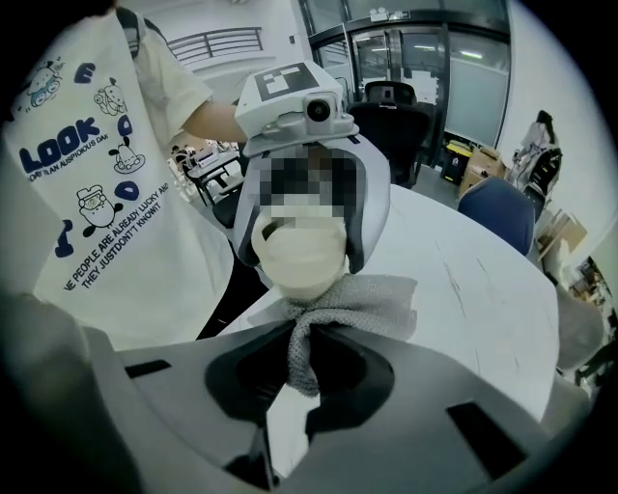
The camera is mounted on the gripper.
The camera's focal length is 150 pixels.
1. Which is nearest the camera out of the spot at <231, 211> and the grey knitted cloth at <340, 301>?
grey knitted cloth at <340, 301>
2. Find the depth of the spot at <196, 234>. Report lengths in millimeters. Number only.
215
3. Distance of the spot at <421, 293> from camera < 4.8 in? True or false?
false
